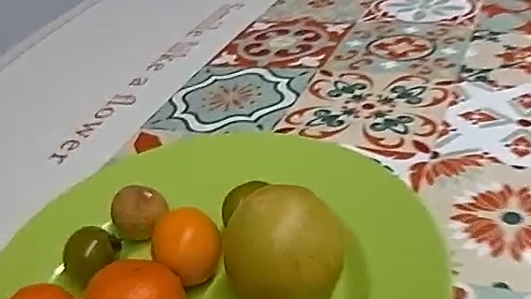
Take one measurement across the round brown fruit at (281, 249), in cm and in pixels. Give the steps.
Physical size ≈ 4.7 cm
Opposite edges: (223, 249), (344, 249)
Size in the image = 344 - 223 = 121 px
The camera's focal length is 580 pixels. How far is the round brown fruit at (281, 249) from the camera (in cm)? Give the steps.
Depth = focal length × physical size / size in the image = 580 × 4.7 / 121 = 22.5 cm
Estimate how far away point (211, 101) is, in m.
0.39
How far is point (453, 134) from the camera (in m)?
0.33
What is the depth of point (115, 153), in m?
0.35
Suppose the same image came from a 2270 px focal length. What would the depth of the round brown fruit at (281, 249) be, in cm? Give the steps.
Depth = focal length × physical size / size in the image = 2270 × 4.7 / 121 = 88.2 cm
